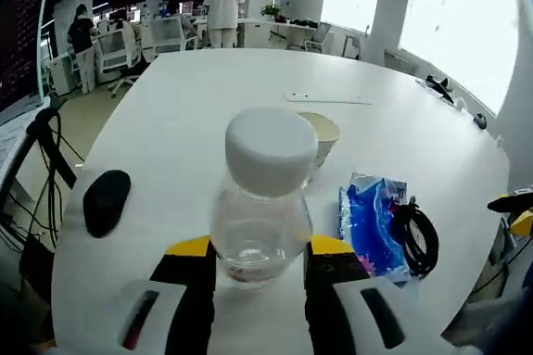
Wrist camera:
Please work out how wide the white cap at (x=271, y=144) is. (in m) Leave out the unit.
0.028

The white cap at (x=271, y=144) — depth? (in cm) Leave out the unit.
5.8

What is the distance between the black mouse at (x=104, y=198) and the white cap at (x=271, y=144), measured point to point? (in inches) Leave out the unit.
10.0

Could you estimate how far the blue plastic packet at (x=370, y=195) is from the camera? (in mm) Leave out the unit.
219

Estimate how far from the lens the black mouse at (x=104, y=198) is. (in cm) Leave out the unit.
19.0

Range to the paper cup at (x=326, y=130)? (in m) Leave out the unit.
0.248

